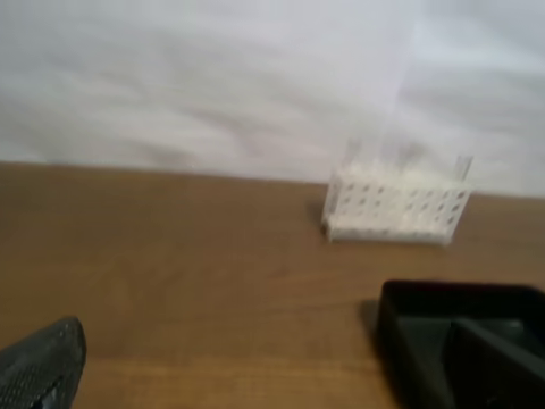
Q1. Tell me which of point (403, 266) and point (484, 364) sits nearer to the lens.
A1. Point (484, 364)

Q2. Say whether point (383, 25) is located less than 23 centimetres from the camera that shot this. Reply YES or NO.
A2. NO

Q3. between point (276, 176) and point (210, 23) which is further from camera
A3. Point (276, 176)

Q4. Give the depth of point (394, 230) relative to the camera. Report lengths in centimetres.
A4. 50.7 centimetres

Q5. Q: distance between point (403, 266) and point (210, 23), in centimetres?
A5. 43.3 centimetres

